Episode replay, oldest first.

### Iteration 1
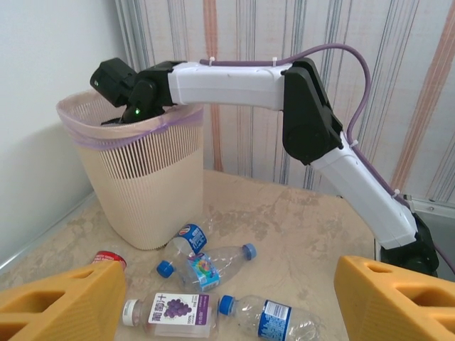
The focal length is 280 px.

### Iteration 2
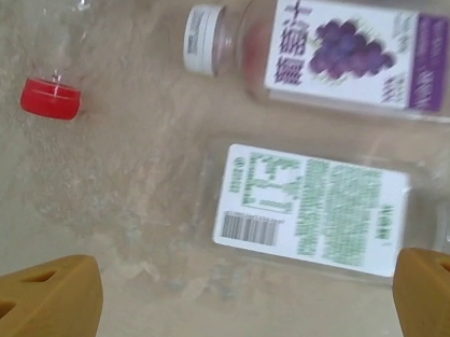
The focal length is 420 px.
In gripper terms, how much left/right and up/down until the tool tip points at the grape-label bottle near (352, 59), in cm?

Needs 5.8 cm right and 0.1 cm up to point at the grape-label bottle near (352, 59).

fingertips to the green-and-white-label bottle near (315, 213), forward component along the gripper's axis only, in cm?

10.2 cm more.

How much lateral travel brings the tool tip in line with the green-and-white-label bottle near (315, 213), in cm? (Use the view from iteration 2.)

3.7 cm right or so.

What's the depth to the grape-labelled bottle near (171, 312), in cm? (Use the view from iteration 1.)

About 44.7 cm from the camera.

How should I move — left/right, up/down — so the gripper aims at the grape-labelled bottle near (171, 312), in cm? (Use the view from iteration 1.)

Correction is 8.9 cm left and 33.5 cm down.

